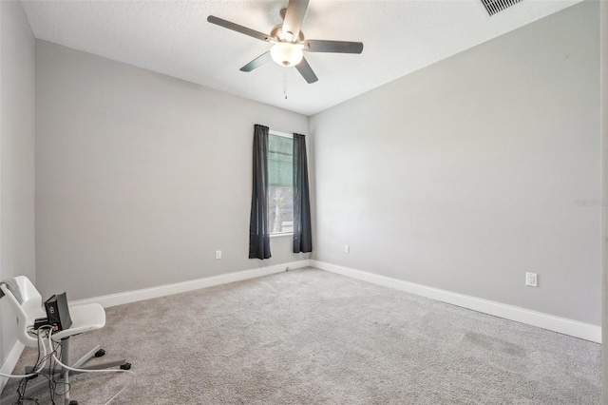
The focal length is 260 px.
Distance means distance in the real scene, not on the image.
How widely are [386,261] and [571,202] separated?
1.91m

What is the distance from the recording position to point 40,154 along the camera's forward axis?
244cm

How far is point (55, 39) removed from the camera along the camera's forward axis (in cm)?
249

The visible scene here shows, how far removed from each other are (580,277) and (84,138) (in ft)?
15.6

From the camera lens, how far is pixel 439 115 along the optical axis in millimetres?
2939

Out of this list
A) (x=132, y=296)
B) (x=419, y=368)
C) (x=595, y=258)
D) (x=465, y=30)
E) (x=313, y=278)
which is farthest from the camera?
(x=313, y=278)

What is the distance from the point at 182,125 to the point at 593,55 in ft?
13.2

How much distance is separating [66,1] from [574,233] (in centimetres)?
455

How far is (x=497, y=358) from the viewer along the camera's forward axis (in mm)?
1808

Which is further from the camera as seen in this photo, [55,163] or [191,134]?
[191,134]

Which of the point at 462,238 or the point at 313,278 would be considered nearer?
the point at 462,238

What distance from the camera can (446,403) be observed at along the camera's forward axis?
1.41 meters

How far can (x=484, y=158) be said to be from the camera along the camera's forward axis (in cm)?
260

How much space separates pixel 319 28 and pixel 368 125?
1.62m

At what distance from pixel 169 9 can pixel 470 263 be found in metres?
3.68

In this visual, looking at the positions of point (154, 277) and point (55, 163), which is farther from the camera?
point (154, 277)

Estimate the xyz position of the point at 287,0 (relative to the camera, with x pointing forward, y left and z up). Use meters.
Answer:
(2.03, 0.13, 1.60)

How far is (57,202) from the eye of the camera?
2514 millimetres

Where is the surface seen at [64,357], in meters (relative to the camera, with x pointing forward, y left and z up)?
(1.51, 1.42, -0.92)

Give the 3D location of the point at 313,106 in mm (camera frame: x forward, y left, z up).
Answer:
(4238, -149, 1580)

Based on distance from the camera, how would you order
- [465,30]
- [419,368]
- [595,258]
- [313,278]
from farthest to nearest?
[313,278] → [465,30] → [595,258] → [419,368]

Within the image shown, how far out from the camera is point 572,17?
2.12 m

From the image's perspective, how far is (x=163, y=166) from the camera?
3139 mm
